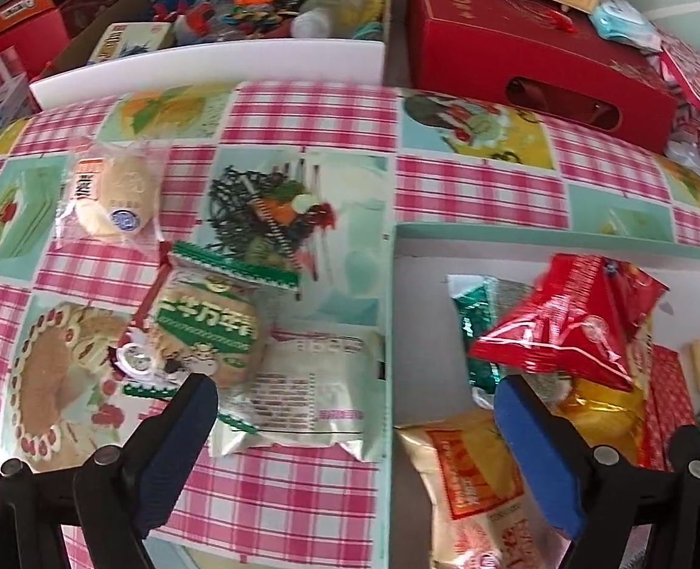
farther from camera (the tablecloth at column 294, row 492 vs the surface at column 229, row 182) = surface at column 229, row 182
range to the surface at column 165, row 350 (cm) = 14.6
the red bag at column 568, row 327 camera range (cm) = 11.9
